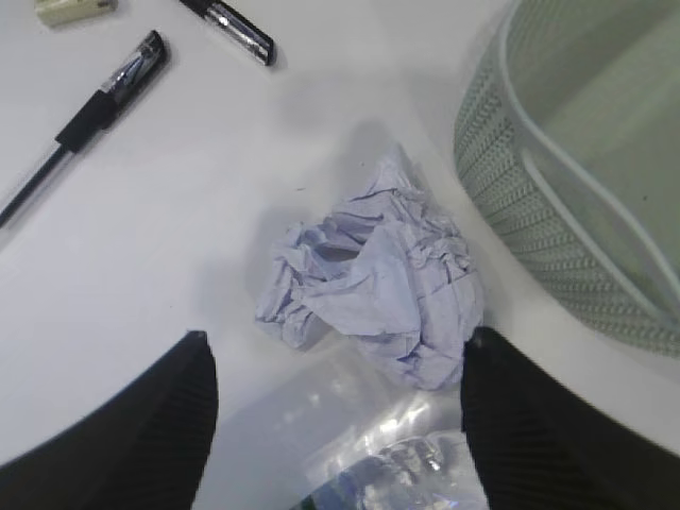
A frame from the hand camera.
1. In this image, which is closer: the surface at (299, 31) or the surface at (658, 310)?
[A] the surface at (658, 310)
[B] the surface at (299, 31)
[A] the surface at (658, 310)
2. What distance separates the surface at (299, 31) from the surface at (202, 461)?
[A] 1992mm
[B] 213mm
[C] 449mm
[D] 946mm
[B] 213mm
3. Is the surface at (360, 285) further away from the camera than the surface at (202, 461)?
[A] Yes
[B] No
[A] Yes
4. The surface at (358, 486) and the surface at (62, 51): how much farther off is the second one?
[A] 194mm
[B] 109mm
[C] 61mm
[C] 61mm
5. Does the surface at (597, 165) fall at a range of less than 100mm from the camera?
[A] Yes
[B] No
[B] No
